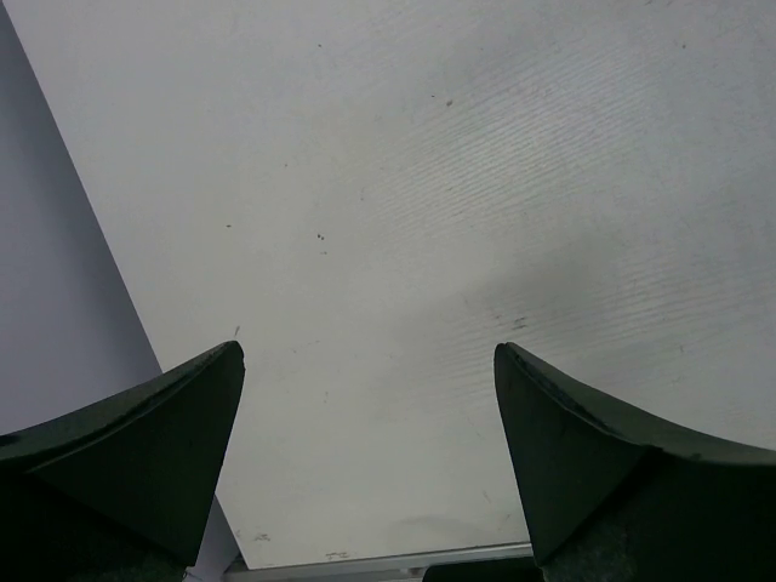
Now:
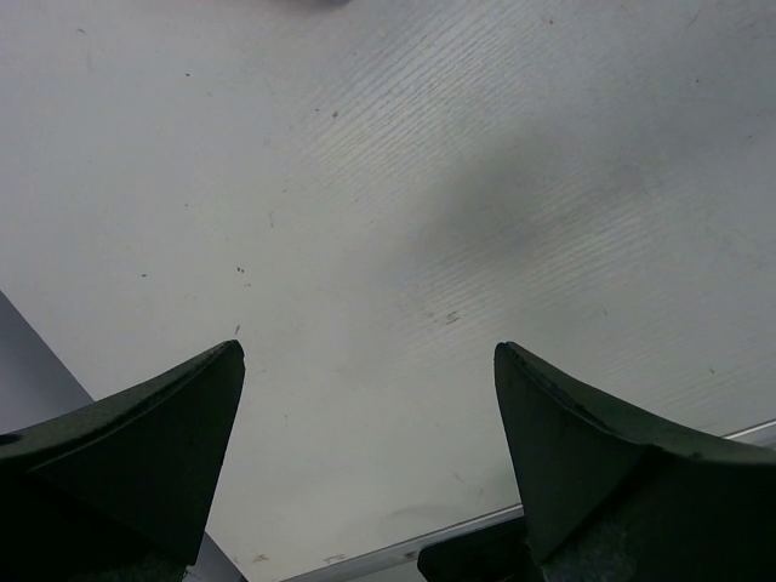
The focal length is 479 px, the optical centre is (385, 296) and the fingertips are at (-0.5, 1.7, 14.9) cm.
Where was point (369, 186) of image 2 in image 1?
[466, 177]
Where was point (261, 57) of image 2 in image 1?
[392, 39]
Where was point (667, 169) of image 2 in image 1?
out of view
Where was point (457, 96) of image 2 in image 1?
[573, 104]
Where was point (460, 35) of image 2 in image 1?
[589, 47]
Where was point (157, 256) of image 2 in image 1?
[247, 210]
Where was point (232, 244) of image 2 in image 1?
[319, 210]
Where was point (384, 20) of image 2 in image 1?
[518, 21]
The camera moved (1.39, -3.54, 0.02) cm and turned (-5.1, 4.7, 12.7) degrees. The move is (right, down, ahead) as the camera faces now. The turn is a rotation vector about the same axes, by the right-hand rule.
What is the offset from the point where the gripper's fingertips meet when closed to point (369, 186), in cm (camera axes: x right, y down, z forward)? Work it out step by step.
Match in image 1: (466, 177)
Lens distortion: small
Without the rotation = (466, 177) rotated by (5.1, -4.7, -12.7) degrees = (395, 121)
Shift in y = 121 - 186 = -65 px
Pixels from centre = 121 - 296 = -175 px
Depth = (focal length · move down - pixels from centre · move ahead) / shift = (479 · (-3.54) - (-175) · 0.02) / (-65) = (-1695.66 - (-3.5)) / (-65) = -1692.16 / (-65) = 26.0 cm
Right of the camera = (x - centre x) · depth / focal length = (369 - 385) · 26.0 / 479 = -0.9 cm
Down from the camera = (y - centre y) · depth / focal length = (186 - 296) · 26.0 / 479 = -6.0 cm
From the fingertips = (right, down, depth) - fingertips = (-0.9, -6.0, 26.0) - (-0.5, 1.7, 14.9) = (-0.4, -7.7, 11.1) cm
Between the fingers? no
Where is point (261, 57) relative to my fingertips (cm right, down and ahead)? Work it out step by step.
Match in image 1: (392, 39)
Lens distortion: small
Without the rotation = (392, 39) rotated by (5.1, -4.7, -12.7) degrees = (287, -11)
Shift in y = -11 - 57 = -68 px
Pixels from centre = -11 - 296 = -307 px
Depth = (focal length · move down - pixels from centre · move ahead) / shift = (479 · (-3.54) - (-307) · 0.02) / (-68) = (-1695.66 - (-6.14)) / (-68) = -1689.52 / (-68) = 24.8 cm
Right of the camera ≈ -6.5 cm
Down from the camera ≈ -12.5 cm
From the fingertips = (right, down, depth) - fingertips = (-6.5, -12.5, 24.8) - (-0.5, 1.7, 14.9) = (-6.0, -14.2, 9.9) cm
Between the fingers? no
